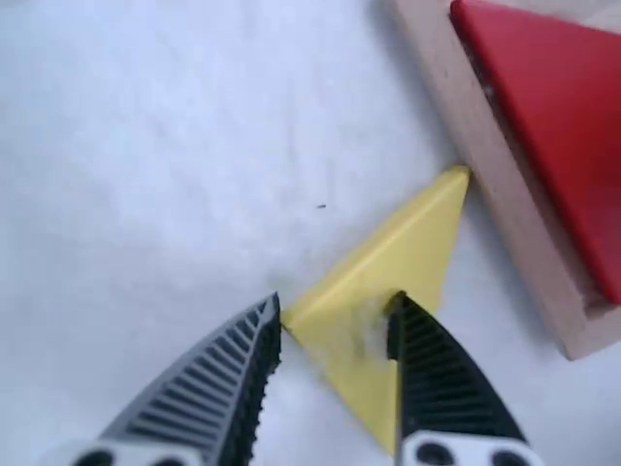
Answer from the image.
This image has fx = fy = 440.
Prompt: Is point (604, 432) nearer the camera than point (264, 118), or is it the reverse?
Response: Point (264, 118)

